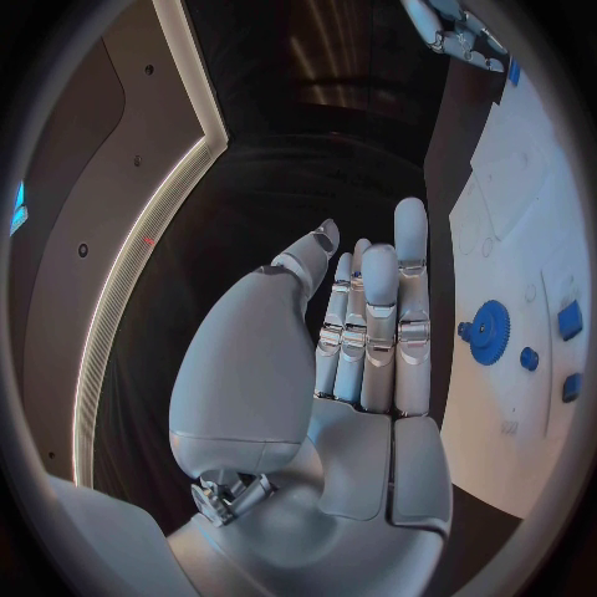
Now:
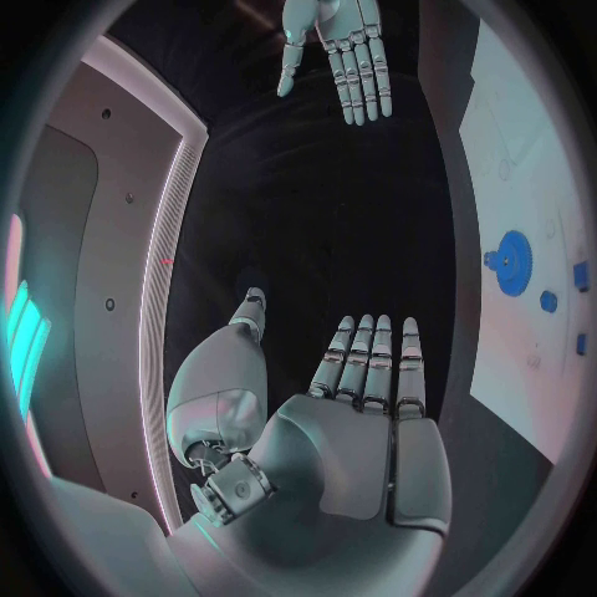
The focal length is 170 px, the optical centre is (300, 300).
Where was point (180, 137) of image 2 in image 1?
[203, 134]
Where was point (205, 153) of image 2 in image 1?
[219, 161]
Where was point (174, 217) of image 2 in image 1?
[171, 203]
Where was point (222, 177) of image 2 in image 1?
[226, 189]
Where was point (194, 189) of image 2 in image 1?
[198, 188]
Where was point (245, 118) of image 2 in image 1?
[264, 148]
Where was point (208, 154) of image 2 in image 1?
[221, 163]
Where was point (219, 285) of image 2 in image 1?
[190, 288]
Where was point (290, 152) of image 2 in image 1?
[293, 195]
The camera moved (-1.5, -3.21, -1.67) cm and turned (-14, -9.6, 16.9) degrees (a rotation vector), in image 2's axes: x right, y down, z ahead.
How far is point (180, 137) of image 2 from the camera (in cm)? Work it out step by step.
In image 1: (203, 134)
Lens distortion: too large to triangulate
Depth by eye ≈ 93.4 cm
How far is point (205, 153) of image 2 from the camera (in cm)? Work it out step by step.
In image 1: (219, 161)
Lens distortion: too large to triangulate
Depth by eye ≈ 106.6 cm
